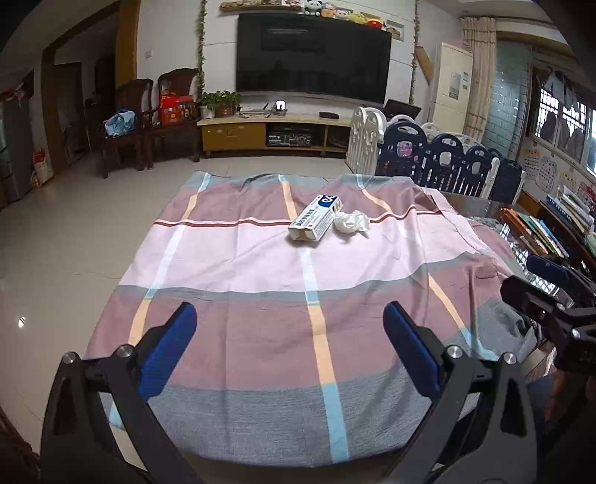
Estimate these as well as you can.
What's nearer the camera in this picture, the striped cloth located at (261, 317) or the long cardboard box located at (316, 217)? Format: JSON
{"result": "striped cloth"}

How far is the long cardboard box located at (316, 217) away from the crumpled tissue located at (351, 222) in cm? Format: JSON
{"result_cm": 6.0}

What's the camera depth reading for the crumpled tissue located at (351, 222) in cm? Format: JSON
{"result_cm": 36.5}

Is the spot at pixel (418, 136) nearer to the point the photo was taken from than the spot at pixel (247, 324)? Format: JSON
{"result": false}

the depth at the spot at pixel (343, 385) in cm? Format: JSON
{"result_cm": 18.2}

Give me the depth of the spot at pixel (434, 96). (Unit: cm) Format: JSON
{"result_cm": 185.3}

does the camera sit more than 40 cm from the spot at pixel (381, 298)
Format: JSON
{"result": false}

